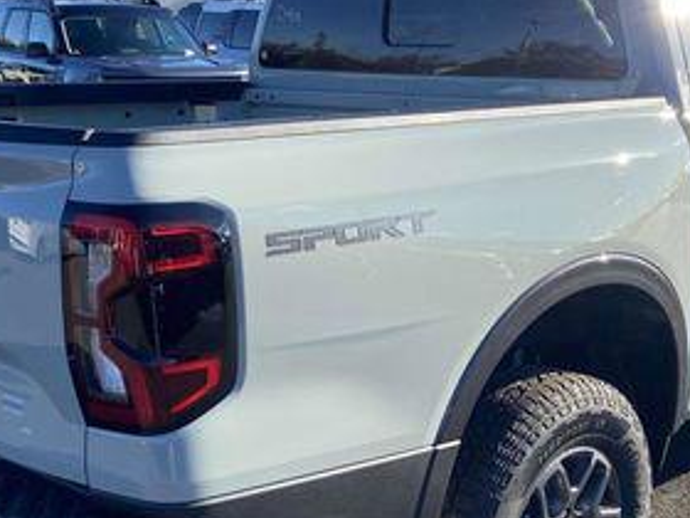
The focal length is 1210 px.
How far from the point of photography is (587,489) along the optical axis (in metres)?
3.24

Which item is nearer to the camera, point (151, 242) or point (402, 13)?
point (151, 242)

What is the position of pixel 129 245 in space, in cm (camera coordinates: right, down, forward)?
(-39, -2, 225)

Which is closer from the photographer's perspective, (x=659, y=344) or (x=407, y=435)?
(x=407, y=435)

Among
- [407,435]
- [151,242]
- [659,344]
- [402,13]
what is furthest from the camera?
[402,13]

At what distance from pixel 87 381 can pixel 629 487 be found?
1.64m

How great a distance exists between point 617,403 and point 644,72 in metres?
0.99

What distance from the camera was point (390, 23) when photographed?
4277 mm

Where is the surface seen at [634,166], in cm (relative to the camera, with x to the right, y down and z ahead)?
(77, -24, 321)

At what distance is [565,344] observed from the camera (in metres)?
3.37

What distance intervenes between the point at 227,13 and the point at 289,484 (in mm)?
18784

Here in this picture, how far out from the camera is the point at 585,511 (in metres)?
3.23

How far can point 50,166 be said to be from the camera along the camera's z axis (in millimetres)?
2337

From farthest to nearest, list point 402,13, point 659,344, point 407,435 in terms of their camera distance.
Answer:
point 402,13 > point 659,344 > point 407,435

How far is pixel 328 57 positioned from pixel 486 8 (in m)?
0.71

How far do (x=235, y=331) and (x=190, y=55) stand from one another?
12.7m

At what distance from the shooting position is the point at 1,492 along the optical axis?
2.55 meters

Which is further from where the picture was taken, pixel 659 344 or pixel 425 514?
pixel 659 344

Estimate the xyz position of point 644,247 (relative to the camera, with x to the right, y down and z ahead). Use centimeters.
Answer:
(80, -3, 323)

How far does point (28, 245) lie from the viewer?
2.38 meters

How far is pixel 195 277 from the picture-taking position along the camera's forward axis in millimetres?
2301

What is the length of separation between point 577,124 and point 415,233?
0.68 metres

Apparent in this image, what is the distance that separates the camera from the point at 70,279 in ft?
7.60
